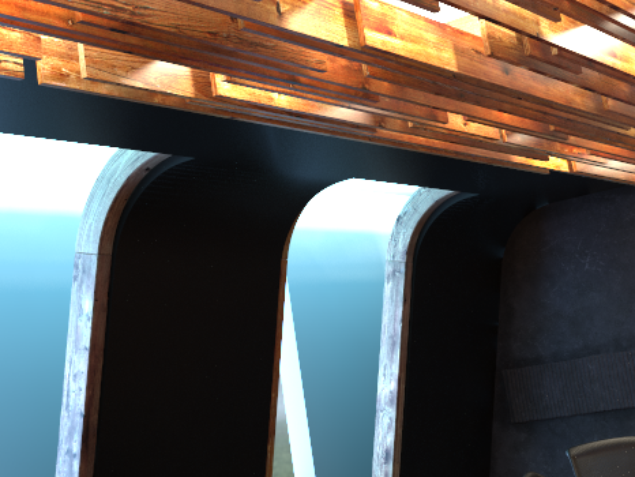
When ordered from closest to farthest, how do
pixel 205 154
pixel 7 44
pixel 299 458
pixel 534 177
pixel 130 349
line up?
1. pixel 7 44
2. pixel 205 154
3. pixel 130 349
4. pixel 534 177
5. pixel 299 458

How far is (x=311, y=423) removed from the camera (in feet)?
32.3

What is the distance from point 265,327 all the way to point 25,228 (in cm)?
166

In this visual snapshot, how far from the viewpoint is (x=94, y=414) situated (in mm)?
6579

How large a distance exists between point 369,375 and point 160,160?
4.79 metres

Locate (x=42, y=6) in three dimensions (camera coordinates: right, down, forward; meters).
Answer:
(-0.82, -0.70, 3.53)

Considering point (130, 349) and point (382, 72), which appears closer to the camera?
point (382, 72)

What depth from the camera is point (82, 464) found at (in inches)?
257

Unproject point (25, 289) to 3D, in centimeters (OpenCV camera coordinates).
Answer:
(-184, 32, 761)

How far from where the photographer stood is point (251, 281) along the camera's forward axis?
7.60m

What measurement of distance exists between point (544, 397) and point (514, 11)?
21.2 ft

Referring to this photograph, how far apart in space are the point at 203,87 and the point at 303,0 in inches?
29.6

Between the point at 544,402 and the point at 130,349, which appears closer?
the point at 130,349

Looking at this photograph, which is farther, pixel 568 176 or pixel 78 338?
pixel 568 176

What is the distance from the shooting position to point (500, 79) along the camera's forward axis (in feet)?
17.0

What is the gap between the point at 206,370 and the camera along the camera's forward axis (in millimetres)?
7299

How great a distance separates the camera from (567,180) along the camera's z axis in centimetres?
903

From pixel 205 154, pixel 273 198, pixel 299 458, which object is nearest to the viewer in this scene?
pixel 205 154

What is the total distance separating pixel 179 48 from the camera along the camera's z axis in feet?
13.2

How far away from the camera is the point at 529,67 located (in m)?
4.91

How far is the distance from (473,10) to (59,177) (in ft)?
15.1

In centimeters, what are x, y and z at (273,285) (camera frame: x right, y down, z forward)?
(-29, 30, 779)

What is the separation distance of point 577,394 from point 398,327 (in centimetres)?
189
